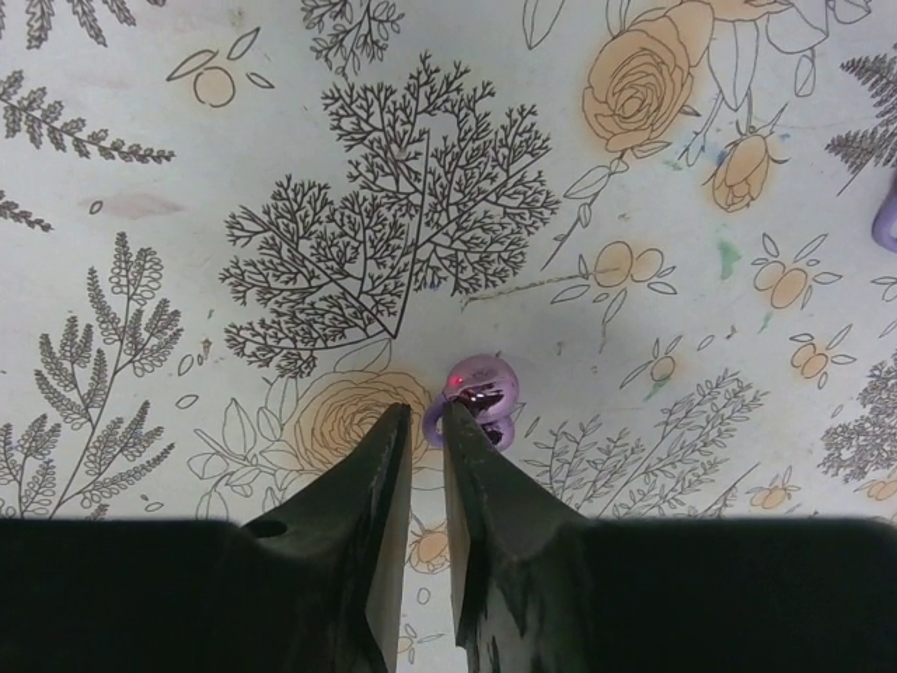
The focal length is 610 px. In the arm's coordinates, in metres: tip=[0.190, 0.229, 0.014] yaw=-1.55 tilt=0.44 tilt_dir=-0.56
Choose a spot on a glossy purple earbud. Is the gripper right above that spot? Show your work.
Glossy purple earbud: at (482, 379)
Spot straight below the gripper: (413, 389)
Offset right in the image ≈ 0.018 m
Offset up in the image ≈ 0.003 m
Image right, in the arm's axes = (cos(yaw), sin(yaw)) = (cos(-1.55), sin(-1.55)) = (0.021, -1.000)
Image up, in the arm's axes = (-sin(yaw), cos(yaw)) = (1.000, 0.021)
Move = offset right × image right + offset up × image up = 0.018 × (0.021, -1.000) + 0.003 × (1.000, 0.021) = (0.003, -0.018) m
Target = tip + move = (0.190, 0.229) + (0.003, -0.018) = (0.193, 0.211) m
Length of the move = √(0.003² + (-0.018)²) = 0.018 m
Lined up (within 0.02 m)? 0.018 < 0.02, so yes
